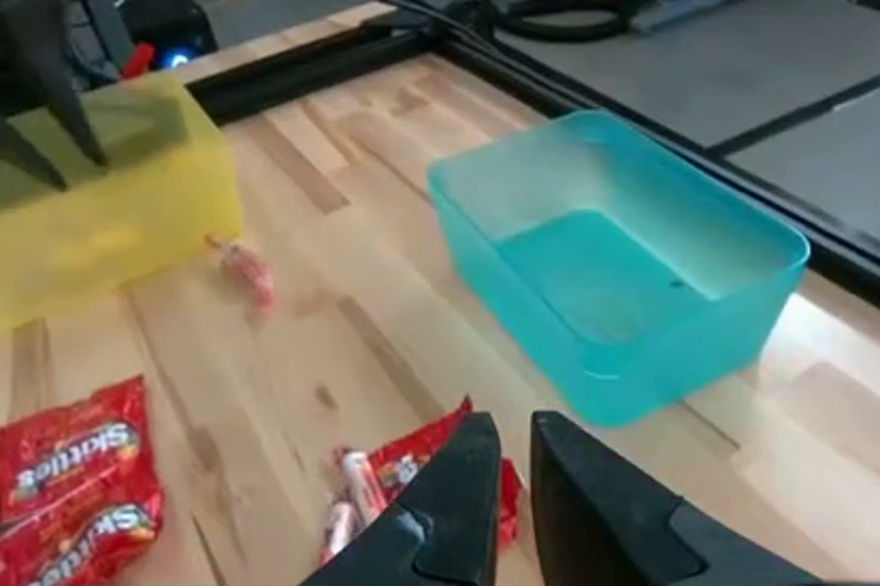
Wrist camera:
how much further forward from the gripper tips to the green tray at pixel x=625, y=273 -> roughly 0.311 m
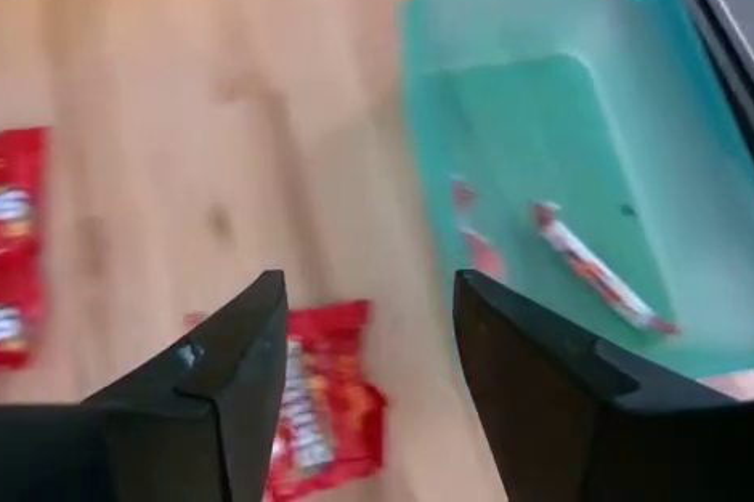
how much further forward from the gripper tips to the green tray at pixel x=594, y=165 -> roughly 0.176 m
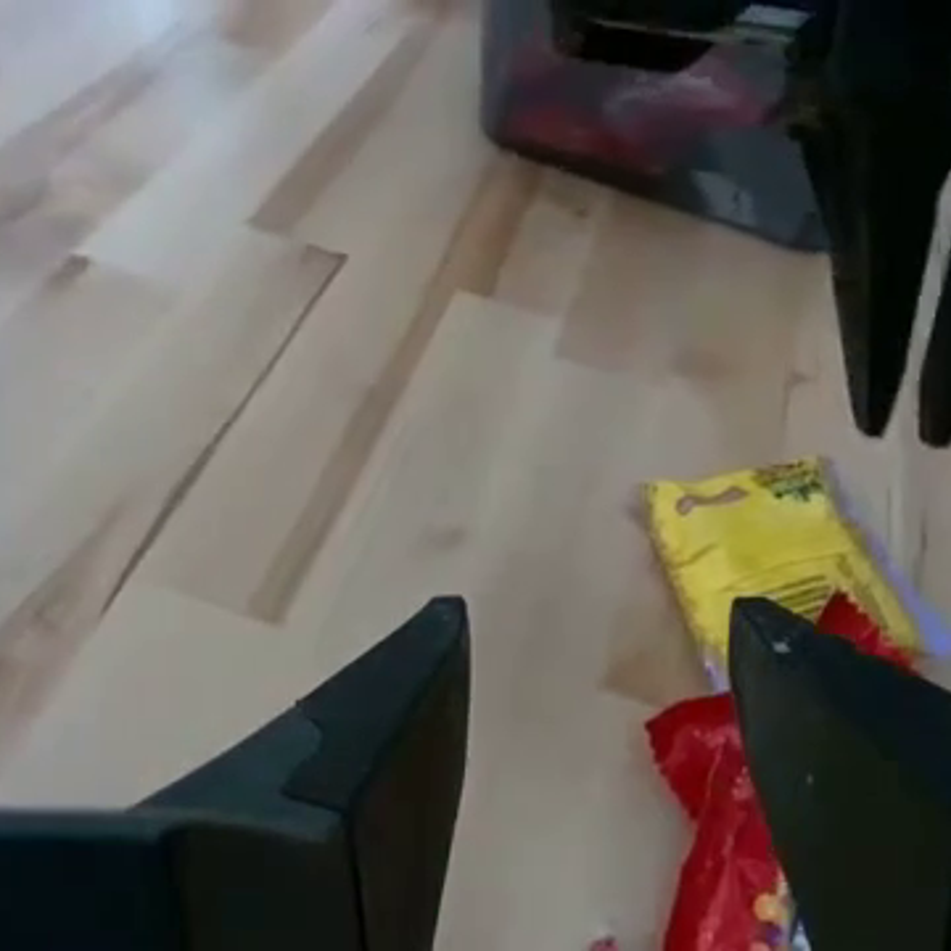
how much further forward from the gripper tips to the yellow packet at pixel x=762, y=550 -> roughly 0.136 m
